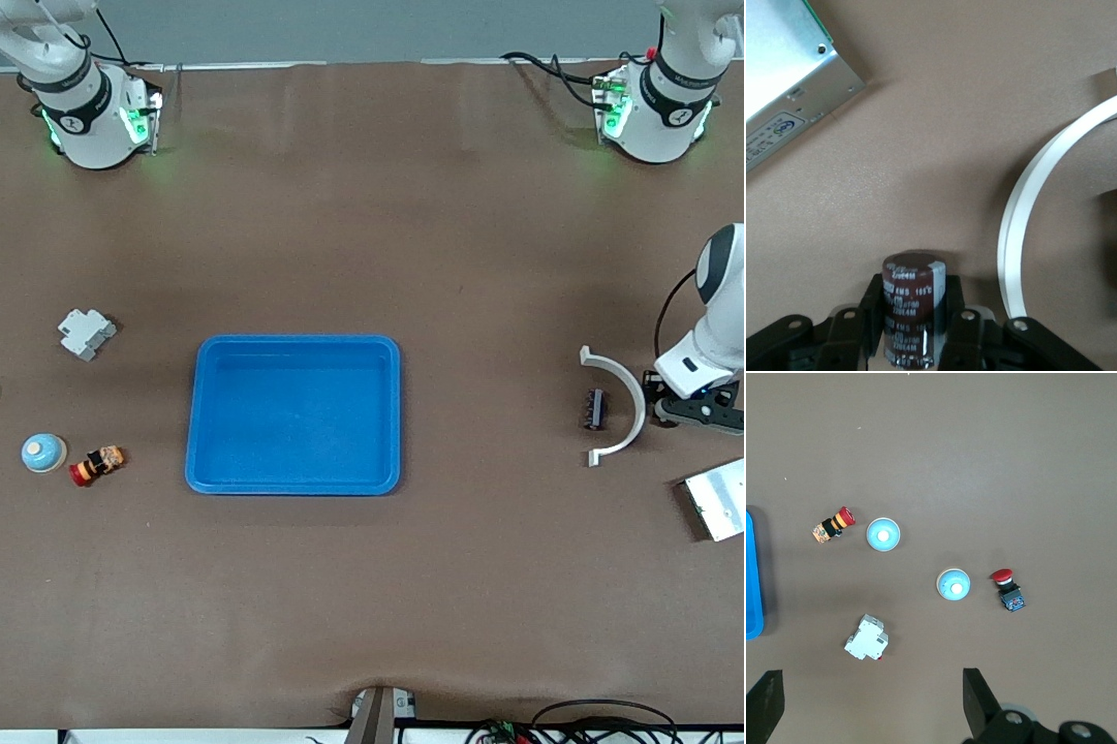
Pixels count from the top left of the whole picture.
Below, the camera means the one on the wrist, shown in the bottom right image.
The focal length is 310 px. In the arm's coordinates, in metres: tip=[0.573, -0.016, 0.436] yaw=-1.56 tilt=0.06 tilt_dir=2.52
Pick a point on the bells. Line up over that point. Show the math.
Bells: pixel (884, 534)
Spot straight below the gripper: (892, 558)
Offset right in the image ≈ -0.013 m
Offset up in the image ≈ 0.049 m
Image right, in the arm's axes = (cos(yaw), sin(yaw)) = (cos(-1.56), sin(-1.56)) = (0.011, -1.000)
Image up, in the arm's axes = (-sin(yaw), cos(yaw)) = (1.000, 0.011)
Move = offset right * image right + offset up * image up = -0.013 * (0.011, -1.000) + 0.049 * (1.000, 0.011) = (0.049, 0.014) m
Goal = tip + move = (0.573, -0.016) + (0.049, 0.014) = (0.622, -0.002) m
Length of the move = sqrt(0.049^2 + 0.014^2) = 0.051 m
Already lined up (within 0.02 m)? 0.051 >= 0.02, so no
